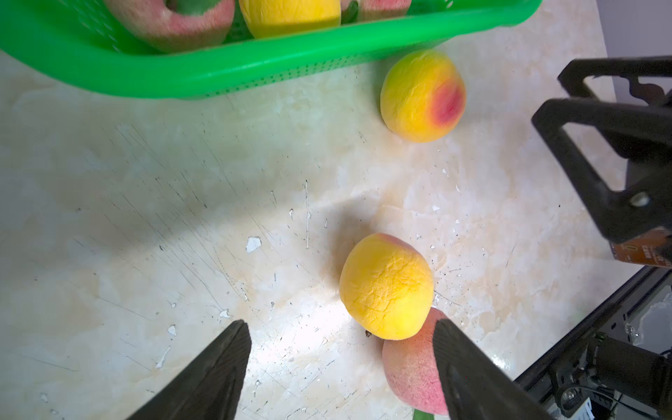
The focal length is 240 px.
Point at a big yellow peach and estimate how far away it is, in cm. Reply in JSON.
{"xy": [423, 95], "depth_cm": 19.1}
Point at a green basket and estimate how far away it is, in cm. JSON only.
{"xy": [66, 37], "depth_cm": 9.2}
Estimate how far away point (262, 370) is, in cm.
19.7
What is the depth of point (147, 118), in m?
0.176
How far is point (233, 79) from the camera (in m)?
0.109
